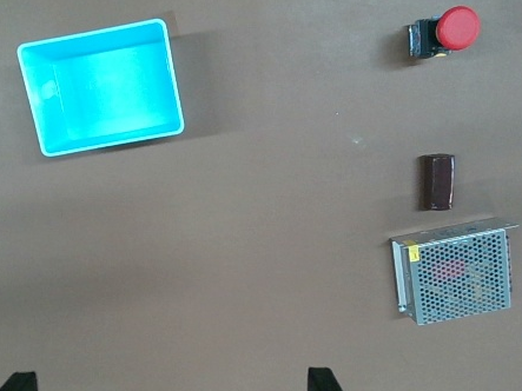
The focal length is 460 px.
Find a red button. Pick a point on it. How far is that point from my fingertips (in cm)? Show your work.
Where the fingertips would meet: at (175, 380), depth ≈ 16.4 cm
Red button: at (457, 28), depth ≈ 42.2 cm
Forward = object depth - fingertip depth = 42.2 - 16.4 = 25.8 cm
Right of the fingertips ≈ 24.7 cm
Down from the fingertips ≈ -22.9 cm
Total distance = √(forward² + right² + down²) = √(25.8² + 24.7² + (-22.9)²) = 42.4 cm
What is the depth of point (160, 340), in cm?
57.6
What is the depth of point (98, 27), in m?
0.495
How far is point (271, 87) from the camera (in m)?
0.508
